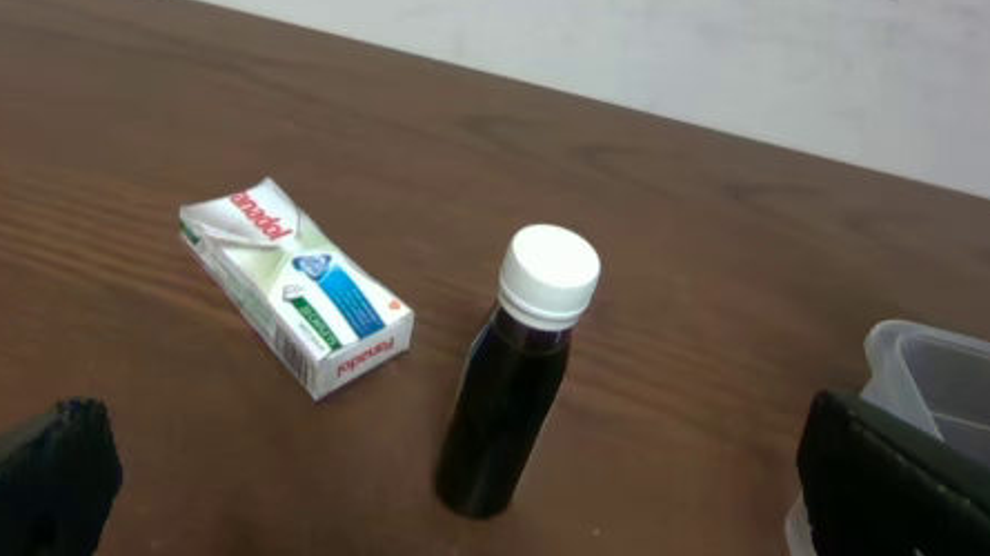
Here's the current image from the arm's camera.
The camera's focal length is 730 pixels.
Suppose the white cap @ column 552, row 261 leans over sideways onto the smooth white Panadol packet @ column 330, row 319. Which side of the white cap @ column 552, row 261 should be propped, right or left, camera's view?
Answer:
Left.
Would moving the white cap @ column 552, row 261 a bit to the right, as the camera sees it, bring it sideways closer to the smooth white Panadol packet @ column 330, row 319?
Answer:
No.
